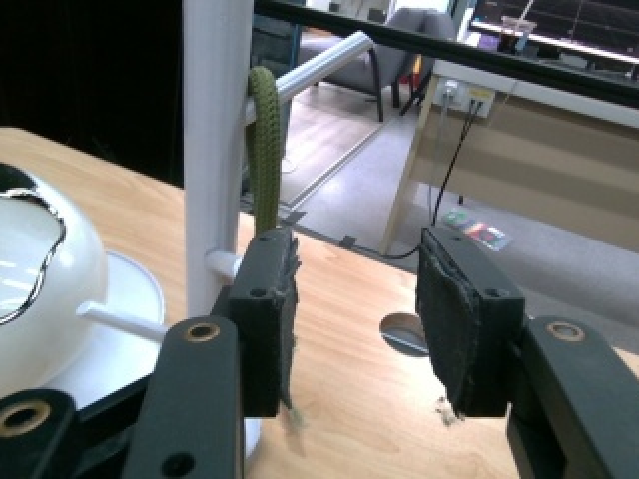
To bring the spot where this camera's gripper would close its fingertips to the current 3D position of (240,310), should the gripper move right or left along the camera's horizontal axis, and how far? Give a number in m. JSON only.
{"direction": "left", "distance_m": 0.023}

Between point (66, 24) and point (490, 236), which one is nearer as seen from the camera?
point (66, 24)

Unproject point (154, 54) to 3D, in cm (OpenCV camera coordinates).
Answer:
(-44.5, -50.0, 117.1)

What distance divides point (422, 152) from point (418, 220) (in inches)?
22.14

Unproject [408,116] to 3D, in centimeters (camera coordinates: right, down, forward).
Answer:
(73.3, -101.2, 356.6)

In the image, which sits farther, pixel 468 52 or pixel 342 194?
pixel 342 194

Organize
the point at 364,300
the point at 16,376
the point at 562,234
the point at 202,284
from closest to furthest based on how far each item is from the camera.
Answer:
1. the point at 202,284
2. the point at 16,376
3. the point at 364,300
4. the point at 562,234

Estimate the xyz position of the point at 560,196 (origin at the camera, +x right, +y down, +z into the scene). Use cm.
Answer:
(76.5, -13.7, 136.7)

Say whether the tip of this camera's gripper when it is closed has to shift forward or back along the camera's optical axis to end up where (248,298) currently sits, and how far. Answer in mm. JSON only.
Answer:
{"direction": "back", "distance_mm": 39}

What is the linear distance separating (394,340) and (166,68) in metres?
1.096

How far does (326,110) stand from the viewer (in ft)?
10.804

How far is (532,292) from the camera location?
1.693 meters

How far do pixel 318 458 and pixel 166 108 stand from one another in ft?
3.897

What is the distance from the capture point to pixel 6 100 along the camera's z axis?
1125 millimetres

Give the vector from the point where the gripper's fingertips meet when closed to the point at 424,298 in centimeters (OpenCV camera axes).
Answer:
(1.5, 0.8, -0.9)

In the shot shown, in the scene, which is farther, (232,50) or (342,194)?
(342,194)

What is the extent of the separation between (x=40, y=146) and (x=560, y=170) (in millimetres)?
1352

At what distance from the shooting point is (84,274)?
217 mm

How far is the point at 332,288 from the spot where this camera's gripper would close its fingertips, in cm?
27.5

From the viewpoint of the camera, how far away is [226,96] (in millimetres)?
129

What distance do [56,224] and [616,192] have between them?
1.511 meters

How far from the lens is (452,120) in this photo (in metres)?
1.367

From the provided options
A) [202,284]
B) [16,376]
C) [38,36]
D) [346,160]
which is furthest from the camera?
[346,160]

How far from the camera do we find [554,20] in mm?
1462

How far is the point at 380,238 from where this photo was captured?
182.7cm

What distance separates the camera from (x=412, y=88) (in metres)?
3.882

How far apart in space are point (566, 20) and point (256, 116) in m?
1.719
